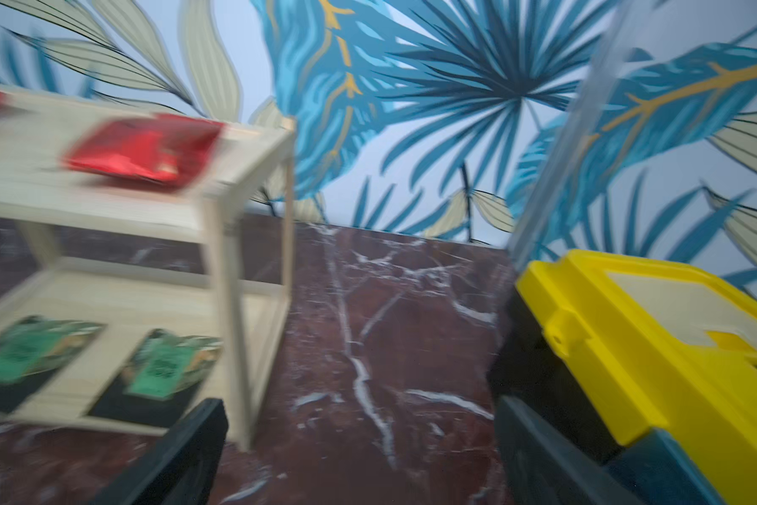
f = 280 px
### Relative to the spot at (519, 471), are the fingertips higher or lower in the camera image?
Higher.

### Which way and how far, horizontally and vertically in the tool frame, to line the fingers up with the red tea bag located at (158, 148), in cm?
Left by 11.6 centimetres, up by 6.3 centimetres.

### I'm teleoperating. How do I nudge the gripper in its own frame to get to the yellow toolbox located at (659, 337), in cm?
Right by 18.7 centimetres, down by 3.7 centimetres, forward by 7.5 centimetres.

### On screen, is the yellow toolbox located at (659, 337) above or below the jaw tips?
Above.

